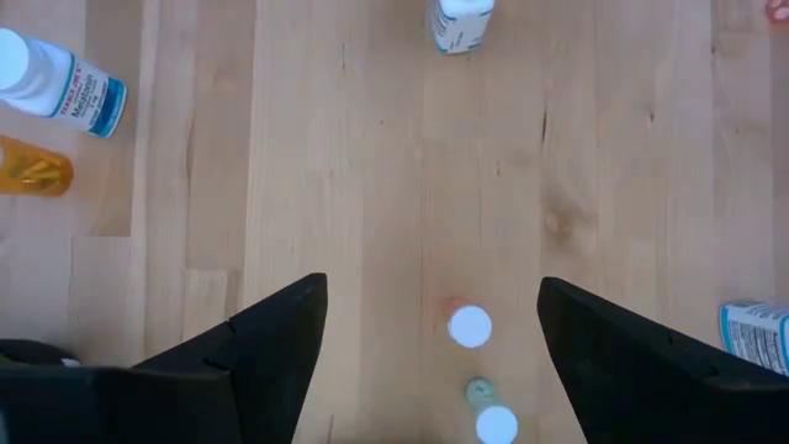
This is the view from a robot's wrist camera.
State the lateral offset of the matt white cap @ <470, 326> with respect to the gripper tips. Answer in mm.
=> 35mm right
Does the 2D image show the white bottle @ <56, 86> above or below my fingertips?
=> Above
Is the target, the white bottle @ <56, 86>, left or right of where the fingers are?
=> Left
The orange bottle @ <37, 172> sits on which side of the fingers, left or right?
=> Left
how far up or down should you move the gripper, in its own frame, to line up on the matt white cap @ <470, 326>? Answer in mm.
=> 91mm down
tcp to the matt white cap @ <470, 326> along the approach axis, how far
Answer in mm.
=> 120mm
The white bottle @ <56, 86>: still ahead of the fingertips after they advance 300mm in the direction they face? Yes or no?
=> No
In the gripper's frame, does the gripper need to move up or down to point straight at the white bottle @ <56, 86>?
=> Up
